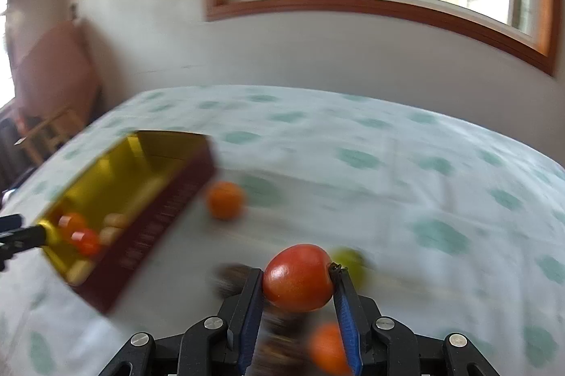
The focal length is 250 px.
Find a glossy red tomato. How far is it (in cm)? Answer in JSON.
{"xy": [297, 283], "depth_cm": 10.1}
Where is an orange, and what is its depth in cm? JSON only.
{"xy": [327, 354], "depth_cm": 13.4}
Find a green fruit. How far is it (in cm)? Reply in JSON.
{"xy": [347, 257], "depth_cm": 18.0}
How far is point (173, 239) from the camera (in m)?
0.23
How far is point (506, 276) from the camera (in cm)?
18.7
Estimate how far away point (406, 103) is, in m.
0.85
